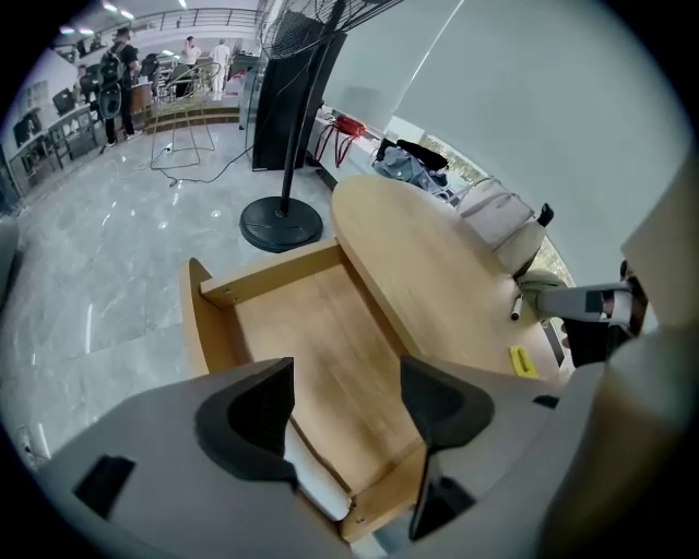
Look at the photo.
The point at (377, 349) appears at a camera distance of 236 mm.
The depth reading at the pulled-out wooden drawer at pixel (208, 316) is 155 mm.
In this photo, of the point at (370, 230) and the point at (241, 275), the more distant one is the point at (370, 230).
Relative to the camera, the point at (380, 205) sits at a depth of 266 mm.
